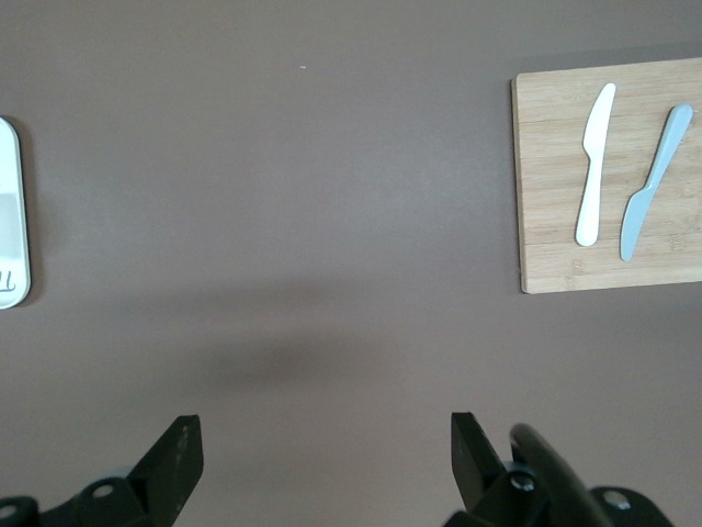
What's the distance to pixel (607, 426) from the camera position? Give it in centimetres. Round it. Approx. 49 centimetres.
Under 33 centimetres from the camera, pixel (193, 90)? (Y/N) N.
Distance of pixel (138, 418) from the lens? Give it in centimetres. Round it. Approx. 50 centimetres.
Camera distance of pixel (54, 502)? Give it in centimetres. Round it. Approx. 51 centimetres.
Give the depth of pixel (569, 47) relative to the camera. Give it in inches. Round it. Approx. 18 inches.
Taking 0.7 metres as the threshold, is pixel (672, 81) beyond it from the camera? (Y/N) N.
